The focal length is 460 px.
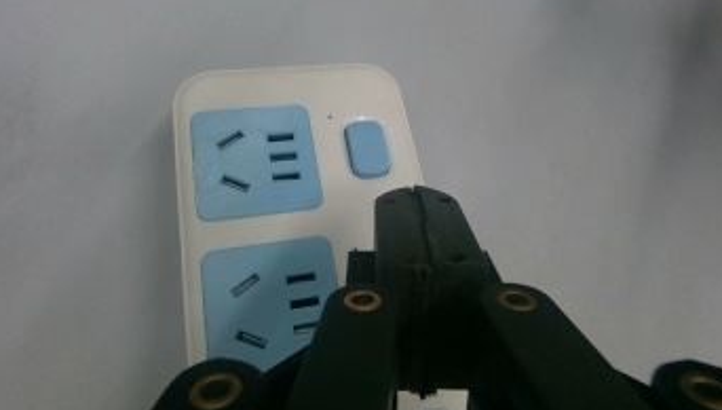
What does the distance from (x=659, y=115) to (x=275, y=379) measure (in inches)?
8.39

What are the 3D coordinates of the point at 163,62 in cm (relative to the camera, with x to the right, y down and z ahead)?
(-7.4, -5.4, 17.2)

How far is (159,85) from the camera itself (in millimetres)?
168

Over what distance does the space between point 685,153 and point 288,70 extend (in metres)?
0.175

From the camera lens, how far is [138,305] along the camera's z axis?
0.465 ft

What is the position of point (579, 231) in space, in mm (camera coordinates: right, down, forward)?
(85, 10, 175)

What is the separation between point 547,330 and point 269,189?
0.088 m

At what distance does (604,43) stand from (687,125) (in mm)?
53

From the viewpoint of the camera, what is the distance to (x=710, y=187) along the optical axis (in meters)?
0.193

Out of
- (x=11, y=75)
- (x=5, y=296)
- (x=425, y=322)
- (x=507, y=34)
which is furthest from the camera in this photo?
(x=507, y=34)

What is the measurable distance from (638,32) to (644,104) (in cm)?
4.2

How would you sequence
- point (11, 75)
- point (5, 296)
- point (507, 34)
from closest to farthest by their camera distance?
point (5, 296), point (11, 75), point (507, 34)

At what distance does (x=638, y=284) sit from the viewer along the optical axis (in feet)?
0.563

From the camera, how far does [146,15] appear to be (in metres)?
0.178

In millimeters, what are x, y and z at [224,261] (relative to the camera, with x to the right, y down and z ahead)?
(-36, 15, 122)

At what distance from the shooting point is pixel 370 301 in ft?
0.229

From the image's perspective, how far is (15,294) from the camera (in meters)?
0.138

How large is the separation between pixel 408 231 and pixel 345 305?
0.021 m

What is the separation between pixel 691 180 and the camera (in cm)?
19.3

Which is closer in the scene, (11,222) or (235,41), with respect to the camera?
(11,222)

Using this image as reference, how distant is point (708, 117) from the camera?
207 millimetres

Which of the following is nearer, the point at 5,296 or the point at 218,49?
the point at 5,296

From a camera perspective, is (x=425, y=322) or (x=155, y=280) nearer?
(x=425, y=322)
